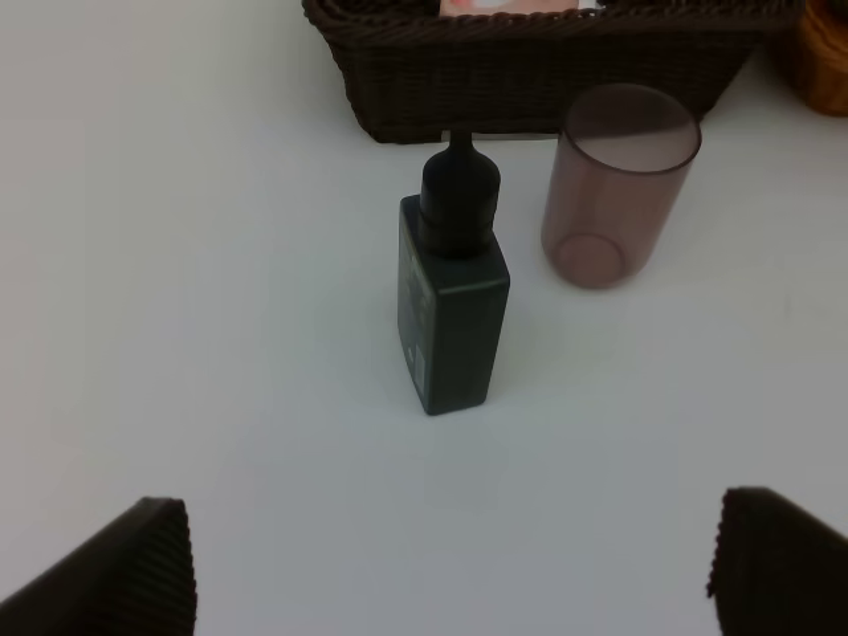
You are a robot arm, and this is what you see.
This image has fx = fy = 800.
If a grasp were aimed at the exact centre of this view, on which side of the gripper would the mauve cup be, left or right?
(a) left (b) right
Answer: (b)
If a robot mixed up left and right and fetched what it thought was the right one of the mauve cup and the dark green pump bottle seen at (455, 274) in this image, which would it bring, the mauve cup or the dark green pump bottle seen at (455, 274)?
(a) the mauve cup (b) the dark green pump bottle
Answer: (b)
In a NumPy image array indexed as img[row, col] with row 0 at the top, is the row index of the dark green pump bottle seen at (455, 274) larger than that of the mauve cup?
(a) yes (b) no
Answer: (a)
